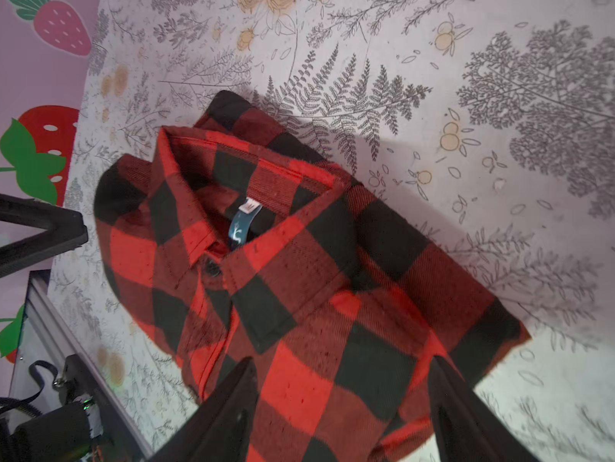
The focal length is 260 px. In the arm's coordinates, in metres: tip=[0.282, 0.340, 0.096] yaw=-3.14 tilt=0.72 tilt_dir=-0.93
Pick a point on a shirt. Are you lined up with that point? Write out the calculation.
Shirt: pixel (340, 297)
Going straight down, the gripper lands at: (373, 341)
Error right in the picture ≈ -0.019 m
Error up in the picture ≈ 0.018 m
Picture right, in the arm's axes = (cos(yaw), sin(yaw)) = (cos(-3.14), sin(-3.14)) = (-1.000, -0.002)
Picture up, in the arm's axes = (-sin(yaw), cos(yaw)) = (0.002, -1.000)
Move = error right * picture right + error up * picture up = -0.019 * (-1.000, -0.002) + 0.018 * (0.002, -1.000) = (0.019, -0.018) m
Goal = tip + move = (0.282, 0.340) + (0.019, -0.018) = (0.301, 0.322) m
Length of the move = sqrt(0.019^2 + (-0.018)^2) = 0.026 m
Lined up (within 0.02 m)? 0.026 >= 0.02, so no
